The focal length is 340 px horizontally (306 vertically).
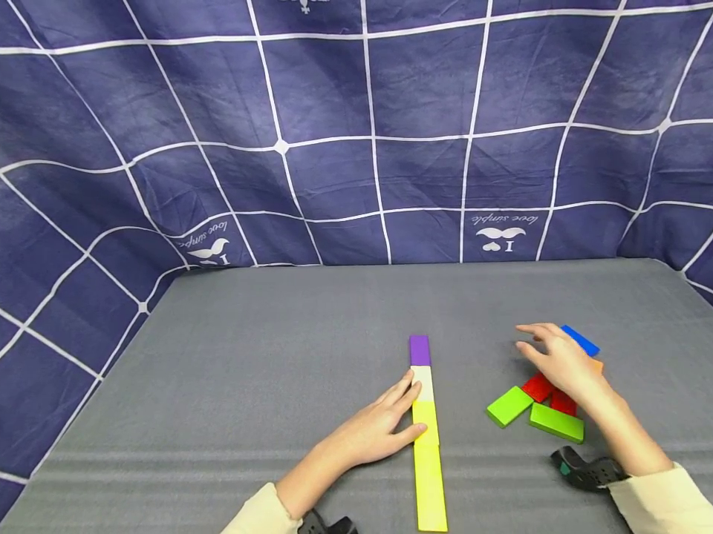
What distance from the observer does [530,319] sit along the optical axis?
1.894ft

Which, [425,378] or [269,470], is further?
[425,378]

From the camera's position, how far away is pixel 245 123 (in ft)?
1.65

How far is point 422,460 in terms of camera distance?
0.41 m

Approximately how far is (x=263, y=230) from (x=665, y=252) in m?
0.80

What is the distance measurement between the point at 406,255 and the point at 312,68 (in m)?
0.40

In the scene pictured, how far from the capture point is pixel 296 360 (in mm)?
549

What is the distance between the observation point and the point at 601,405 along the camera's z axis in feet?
1.15

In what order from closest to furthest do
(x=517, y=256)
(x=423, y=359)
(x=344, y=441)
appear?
(x=344, y=441)
(x=423, y=359)
(x=517, y=256)

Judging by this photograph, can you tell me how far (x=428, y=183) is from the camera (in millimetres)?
606

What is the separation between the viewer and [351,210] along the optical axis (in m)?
0.64

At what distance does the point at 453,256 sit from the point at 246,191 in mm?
436

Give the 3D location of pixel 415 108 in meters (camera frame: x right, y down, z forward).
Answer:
(0.085, -0.256, 0.494)

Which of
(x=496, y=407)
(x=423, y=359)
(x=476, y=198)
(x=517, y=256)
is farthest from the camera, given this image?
(x=517, y=256)

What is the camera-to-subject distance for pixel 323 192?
605 mm

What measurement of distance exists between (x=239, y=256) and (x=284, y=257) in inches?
3.70

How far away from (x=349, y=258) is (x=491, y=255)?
0.981 feet

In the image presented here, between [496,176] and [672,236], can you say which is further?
[672,236]

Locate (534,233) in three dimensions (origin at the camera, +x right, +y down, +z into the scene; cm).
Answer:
(34.2, -7.3, 64.9)

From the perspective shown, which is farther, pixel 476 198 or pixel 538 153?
pixel 476 198

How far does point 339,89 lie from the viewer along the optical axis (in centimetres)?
50.8

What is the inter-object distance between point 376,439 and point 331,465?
59 millimetres

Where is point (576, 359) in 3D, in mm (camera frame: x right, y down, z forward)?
(259, 120, 397)
